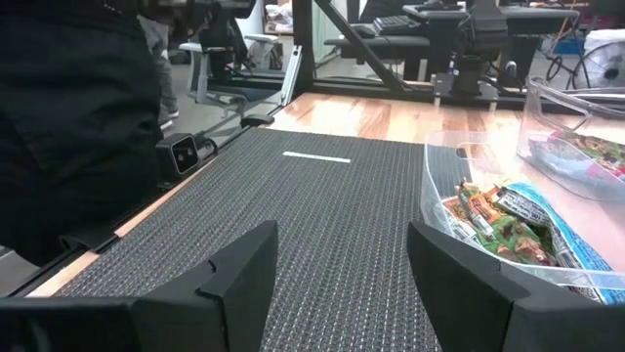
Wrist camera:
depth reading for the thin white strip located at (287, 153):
49.0 centimeters.
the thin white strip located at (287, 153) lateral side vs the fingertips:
Left.
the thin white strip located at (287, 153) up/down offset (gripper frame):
8.1 centimeters down.
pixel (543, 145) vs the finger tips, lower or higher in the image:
Higher.
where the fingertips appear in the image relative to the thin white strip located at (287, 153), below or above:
Below.
